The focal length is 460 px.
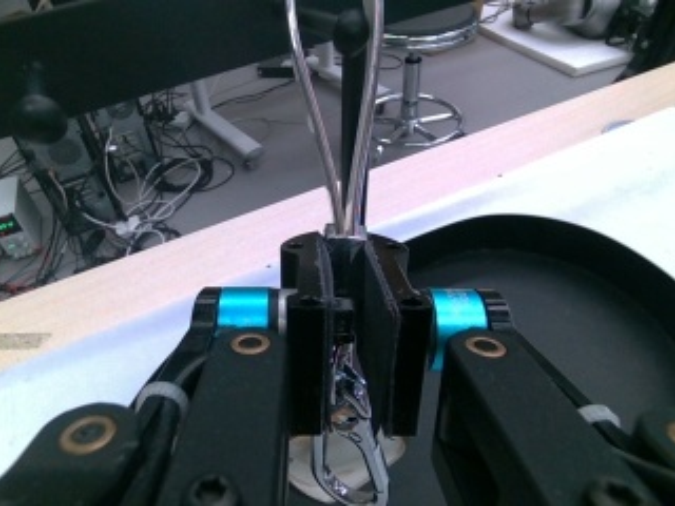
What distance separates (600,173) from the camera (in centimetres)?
37.1

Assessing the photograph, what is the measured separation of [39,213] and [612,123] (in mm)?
1507

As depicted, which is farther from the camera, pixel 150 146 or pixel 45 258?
pixel 150 146

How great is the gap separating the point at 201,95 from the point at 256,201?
61.4 centimetres

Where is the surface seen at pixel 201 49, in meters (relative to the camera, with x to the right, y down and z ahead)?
(-0.036, -0.054, 0.119)

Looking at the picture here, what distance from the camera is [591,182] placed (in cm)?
36.4

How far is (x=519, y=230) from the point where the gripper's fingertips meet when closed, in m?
0.215

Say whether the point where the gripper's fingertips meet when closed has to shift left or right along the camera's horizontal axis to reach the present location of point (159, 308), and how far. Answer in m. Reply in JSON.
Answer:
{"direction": "left", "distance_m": 0.113}

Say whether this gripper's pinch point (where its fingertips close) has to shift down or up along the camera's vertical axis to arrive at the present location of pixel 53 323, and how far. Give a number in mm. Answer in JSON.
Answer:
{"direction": "down", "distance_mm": 41}

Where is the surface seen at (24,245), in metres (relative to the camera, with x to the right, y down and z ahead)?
(-0.915, -0.021, 1.253)

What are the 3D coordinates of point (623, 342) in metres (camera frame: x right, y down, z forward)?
(0.151, 0.048, 0.257)

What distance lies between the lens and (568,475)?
1.85 inches

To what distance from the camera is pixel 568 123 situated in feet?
1.532

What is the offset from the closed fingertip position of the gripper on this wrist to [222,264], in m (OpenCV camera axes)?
(-0.084, 0.001, 0.216)

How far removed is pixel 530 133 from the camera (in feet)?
1.487

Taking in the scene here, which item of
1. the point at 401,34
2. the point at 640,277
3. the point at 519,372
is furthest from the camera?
the point at 401,34

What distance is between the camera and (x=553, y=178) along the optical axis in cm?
37.0

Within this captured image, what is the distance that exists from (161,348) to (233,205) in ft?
4.109

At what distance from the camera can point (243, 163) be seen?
1.635 metres

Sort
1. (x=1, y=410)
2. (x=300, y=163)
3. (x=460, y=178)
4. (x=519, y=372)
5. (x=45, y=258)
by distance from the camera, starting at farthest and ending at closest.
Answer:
(x=300, y=163)
(x=45, y=258)
(x=460, y=178)
(x=1, y=410)
(x=519, y=372)

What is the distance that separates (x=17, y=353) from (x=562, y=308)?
0.337m

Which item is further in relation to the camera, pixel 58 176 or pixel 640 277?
pixel 58 176

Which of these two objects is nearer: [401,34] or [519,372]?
[519,372]

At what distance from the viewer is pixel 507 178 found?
1.213 ft

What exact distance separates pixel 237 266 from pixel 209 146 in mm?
1496

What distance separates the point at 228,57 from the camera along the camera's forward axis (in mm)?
123

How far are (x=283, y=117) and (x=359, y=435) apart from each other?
190.5 cm
